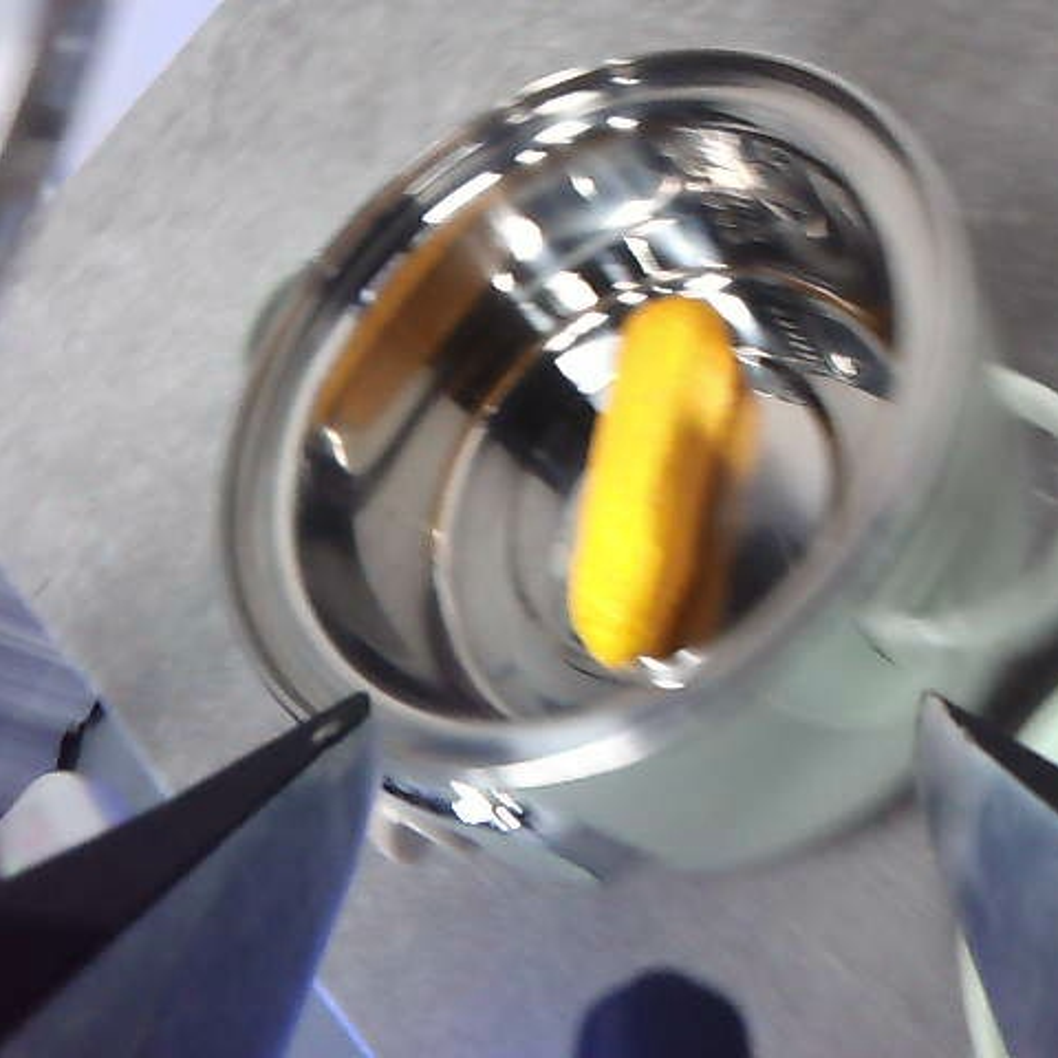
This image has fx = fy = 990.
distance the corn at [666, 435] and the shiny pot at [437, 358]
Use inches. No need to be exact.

The Euclidean distance from the corn at [666, 435] to the shiny pot at [437, 358] measures 4 in.

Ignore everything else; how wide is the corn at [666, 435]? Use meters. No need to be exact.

The corn at [666, 435] has a width of 0.04 m.

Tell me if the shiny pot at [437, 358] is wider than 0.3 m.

Nope

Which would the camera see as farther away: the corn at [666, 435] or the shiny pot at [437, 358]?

As for the corn at [666, 435] and the shiny pot at [437, 358], the farther away is the shiny pot.

